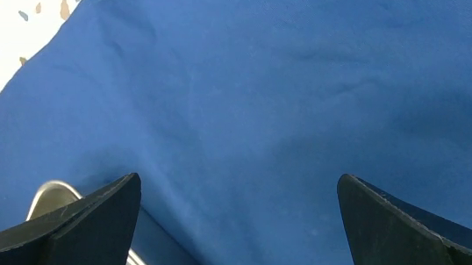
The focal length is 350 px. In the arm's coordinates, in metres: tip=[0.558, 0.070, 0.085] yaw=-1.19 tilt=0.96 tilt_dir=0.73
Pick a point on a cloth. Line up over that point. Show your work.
Cloth: at (282, 59)
Going straight down, the gripper lands at: (282, 172)
Error right in the picture ≈ 0.002 m
Error up in the picture ≈ 0.065 m
Picture right, in the arm's axes = (cos(yaw), sin(yaw)) = (cos(-1.19), sin(-1.19)) = (0.372, -0.928)
Picture up, in the arm's axes = (-sin(yaw), cos(yaw)) = (0.928, 0.372)
Move = error right × picture right + error up × picture up = 0.002 × (0.372, -0.928) + 0.065 × (0.928, 0.372) = (0.061, 0.022) m
New position = tip + move = (0.558, 0.070) + (0.061, 0.022) = (0.619, 0.092) m
Length of the move = √(0.061² + 0.022²) = 0.065 m
Lined up to begin with (within 0.02 m)? 0.065 ≥ 0.02, so no
